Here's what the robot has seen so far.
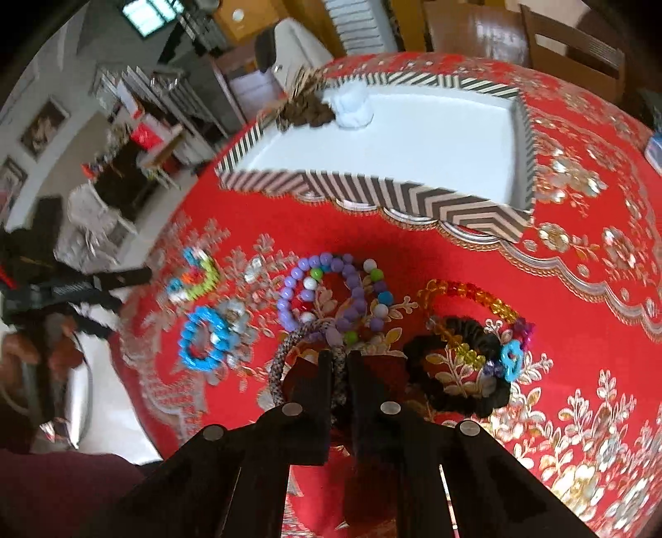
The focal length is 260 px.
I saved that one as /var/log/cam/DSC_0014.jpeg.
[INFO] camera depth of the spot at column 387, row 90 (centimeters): 27.1
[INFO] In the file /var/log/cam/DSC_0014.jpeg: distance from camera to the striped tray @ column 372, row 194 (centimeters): 18.6
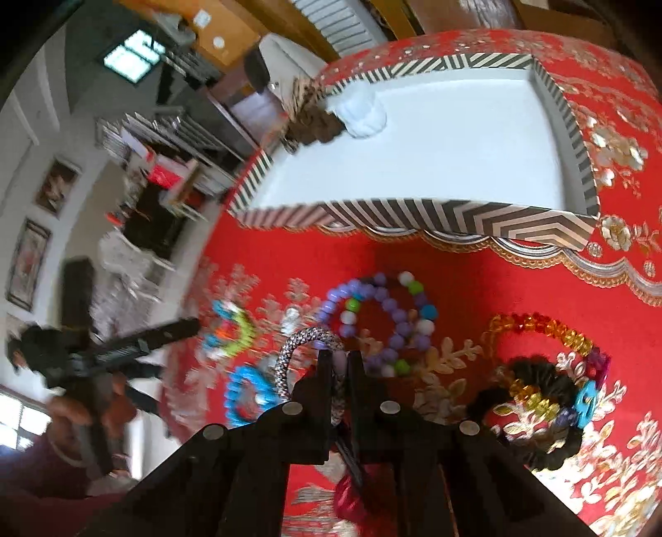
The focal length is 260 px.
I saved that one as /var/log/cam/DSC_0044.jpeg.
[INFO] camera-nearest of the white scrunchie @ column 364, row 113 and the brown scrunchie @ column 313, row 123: white scrunchie
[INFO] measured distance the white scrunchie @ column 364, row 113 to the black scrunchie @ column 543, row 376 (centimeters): 26.0
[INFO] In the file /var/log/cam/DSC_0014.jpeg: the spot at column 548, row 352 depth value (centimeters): 11.7
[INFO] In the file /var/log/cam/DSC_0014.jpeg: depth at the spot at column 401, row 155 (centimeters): 21.8
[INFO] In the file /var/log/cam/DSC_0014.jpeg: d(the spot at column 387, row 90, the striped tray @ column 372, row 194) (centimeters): 23.2
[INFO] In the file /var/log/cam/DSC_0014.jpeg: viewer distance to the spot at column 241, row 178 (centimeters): 25.2
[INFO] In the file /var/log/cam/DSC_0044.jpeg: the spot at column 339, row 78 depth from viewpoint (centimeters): 35.7
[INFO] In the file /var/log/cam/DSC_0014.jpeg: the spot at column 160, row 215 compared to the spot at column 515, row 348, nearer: spot at column 515, row 348
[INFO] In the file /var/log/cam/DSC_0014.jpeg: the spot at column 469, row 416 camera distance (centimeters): 11.7
